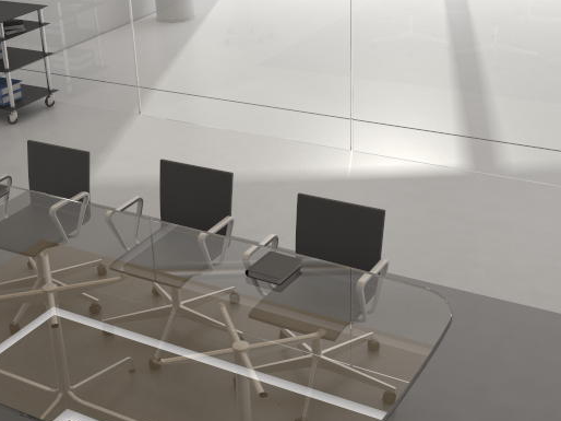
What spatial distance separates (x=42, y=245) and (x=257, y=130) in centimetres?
330

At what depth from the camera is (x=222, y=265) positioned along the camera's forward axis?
13.1ft

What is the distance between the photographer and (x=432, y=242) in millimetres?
5676

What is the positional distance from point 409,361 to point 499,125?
10.9ft

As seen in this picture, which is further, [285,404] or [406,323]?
[406,323]

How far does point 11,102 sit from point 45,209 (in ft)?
11.1

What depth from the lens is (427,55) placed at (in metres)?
6.39

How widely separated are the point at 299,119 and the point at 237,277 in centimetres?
331

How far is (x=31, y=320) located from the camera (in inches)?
143

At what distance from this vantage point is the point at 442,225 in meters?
5.86

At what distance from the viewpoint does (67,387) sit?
324 cm

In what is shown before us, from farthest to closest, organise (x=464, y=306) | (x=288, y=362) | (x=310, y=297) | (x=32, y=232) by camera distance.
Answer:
(x=464, y=306)
(x=32, y=232)
(x=310, y=297)
(x=288, y=362)

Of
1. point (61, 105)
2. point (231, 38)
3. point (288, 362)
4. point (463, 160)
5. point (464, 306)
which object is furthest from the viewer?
point (61, 105)

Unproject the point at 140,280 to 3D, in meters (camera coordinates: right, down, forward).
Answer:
(-0.57, 0.28, 3.89)

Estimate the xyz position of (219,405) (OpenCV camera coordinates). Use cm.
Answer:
(-20, 63, 315)

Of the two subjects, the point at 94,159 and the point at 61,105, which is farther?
the point at 61,105

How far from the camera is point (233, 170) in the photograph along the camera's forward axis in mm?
6713

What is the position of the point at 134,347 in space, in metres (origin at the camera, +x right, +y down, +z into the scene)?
(-0.52, 0.49, 3.46)

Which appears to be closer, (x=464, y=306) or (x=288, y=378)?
(x=288, y=378)

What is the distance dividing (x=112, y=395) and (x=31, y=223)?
4.70 feet

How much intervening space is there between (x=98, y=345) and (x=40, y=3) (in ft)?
16.6

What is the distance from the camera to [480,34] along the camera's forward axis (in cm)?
616

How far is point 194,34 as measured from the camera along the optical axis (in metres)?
7.21
